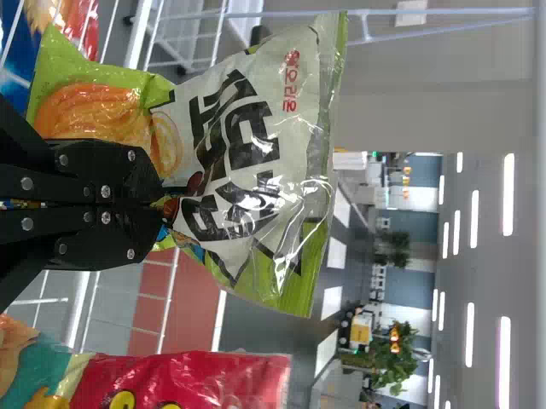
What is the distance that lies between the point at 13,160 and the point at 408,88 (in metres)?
1.504

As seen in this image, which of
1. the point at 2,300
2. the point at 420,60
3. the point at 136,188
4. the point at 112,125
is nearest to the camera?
the point at 2,300

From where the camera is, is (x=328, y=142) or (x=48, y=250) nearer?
(x=48, y=250)

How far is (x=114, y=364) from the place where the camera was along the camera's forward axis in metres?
0.207

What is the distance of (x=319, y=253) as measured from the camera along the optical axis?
17.6 cm

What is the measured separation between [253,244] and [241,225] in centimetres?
1.1

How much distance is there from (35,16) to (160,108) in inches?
5.93

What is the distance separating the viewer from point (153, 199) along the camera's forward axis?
17.3 centimetres

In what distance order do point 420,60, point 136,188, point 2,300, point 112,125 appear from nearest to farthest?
point 2,300
point 136,188
point 112,125
point 420,60

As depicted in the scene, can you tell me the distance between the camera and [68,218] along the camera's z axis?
116 mm

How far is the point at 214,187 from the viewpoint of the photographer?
0.549ft

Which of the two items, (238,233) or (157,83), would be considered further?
(157,83)

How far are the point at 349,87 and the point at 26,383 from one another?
1.497 metres

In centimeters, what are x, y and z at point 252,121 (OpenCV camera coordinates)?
(-1.2, -4.2, 17.4)

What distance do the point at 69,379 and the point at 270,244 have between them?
0.148 meters

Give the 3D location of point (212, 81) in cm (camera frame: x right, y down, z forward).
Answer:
(-3.9, -7.3, 20.2)

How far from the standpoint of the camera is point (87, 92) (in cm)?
22.0

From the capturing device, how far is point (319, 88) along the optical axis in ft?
0.589

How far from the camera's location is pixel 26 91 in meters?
0.266

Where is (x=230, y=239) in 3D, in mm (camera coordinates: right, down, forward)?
(-23, 18, 166)

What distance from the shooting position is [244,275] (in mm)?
170

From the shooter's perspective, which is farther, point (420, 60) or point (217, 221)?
point (420, 60)

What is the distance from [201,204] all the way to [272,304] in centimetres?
6.1
